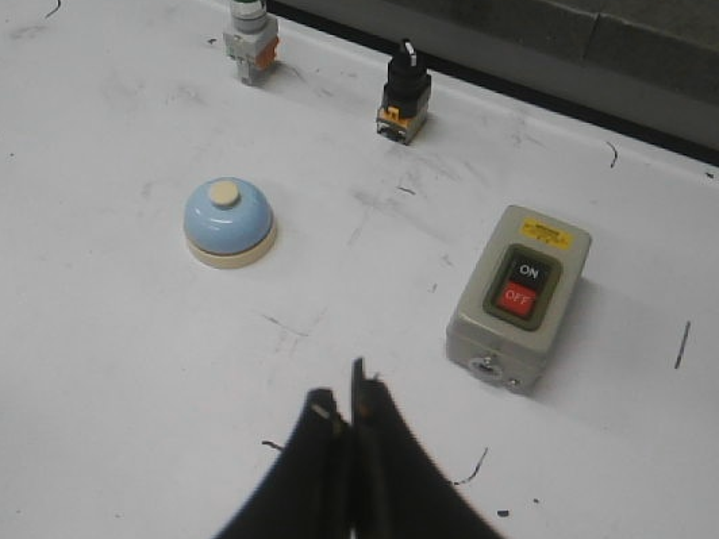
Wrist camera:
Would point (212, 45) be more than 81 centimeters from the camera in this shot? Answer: No
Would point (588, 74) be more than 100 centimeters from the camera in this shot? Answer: No
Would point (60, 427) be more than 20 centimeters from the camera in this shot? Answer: Yes
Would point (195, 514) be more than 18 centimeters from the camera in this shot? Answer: Yes
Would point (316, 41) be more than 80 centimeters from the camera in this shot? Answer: No
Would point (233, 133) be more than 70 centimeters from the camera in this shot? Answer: No
